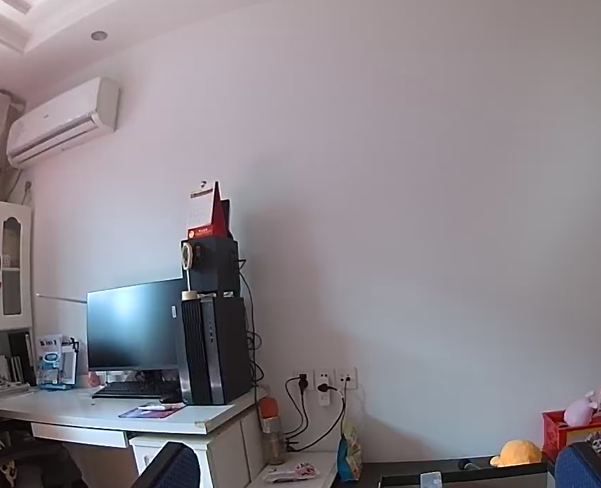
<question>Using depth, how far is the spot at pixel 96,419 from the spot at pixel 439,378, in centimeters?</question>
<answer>127.8 cm.</answer>
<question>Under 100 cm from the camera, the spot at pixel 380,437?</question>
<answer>No.</answer>
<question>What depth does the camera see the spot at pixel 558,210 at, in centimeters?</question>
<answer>149.0 cm.</answer>
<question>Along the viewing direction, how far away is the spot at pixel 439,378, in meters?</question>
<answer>1.512 m.</answer>
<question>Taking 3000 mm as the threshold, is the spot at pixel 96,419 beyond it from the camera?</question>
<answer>No.</answer>
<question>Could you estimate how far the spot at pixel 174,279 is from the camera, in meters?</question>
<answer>1.697 m.</answer>
